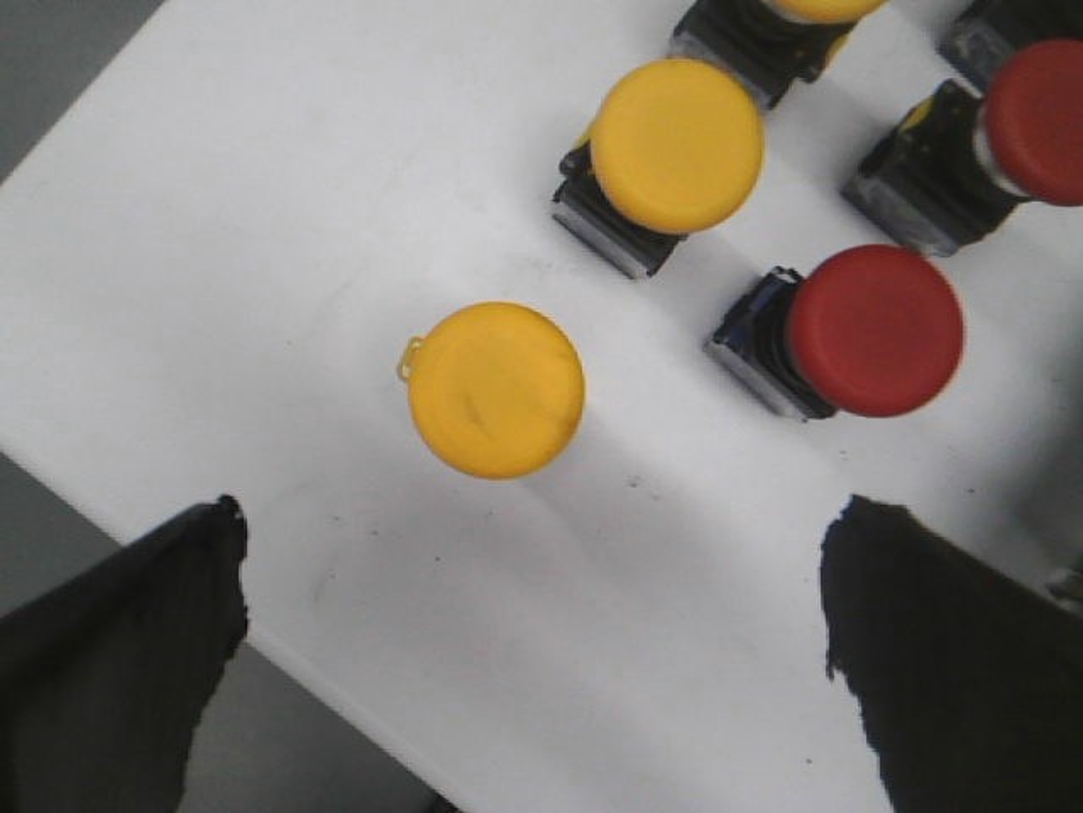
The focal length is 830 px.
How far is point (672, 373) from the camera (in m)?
0.254
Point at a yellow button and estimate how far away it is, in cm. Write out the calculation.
Location: (679, 131)
Edge pixels: (676, 60), (676, 232)
Size in the image = 232 - 60 = 172 px
Physical size ≈ 3.7 cm
Distance from the camera = focal length × physical size / size in the image = 830 × 3.7 / 172 = 17.9 cm
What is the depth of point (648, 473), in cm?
25.2
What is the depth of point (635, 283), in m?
0.254
